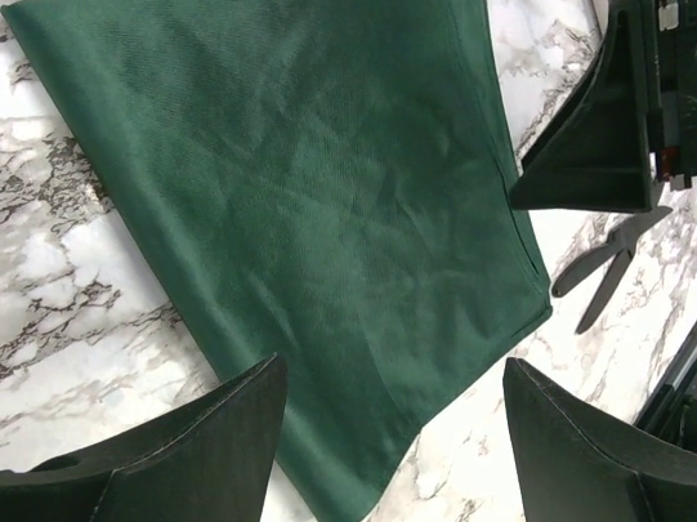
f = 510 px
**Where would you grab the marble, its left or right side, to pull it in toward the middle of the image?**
Right.

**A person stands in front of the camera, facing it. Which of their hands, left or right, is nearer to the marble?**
Right.

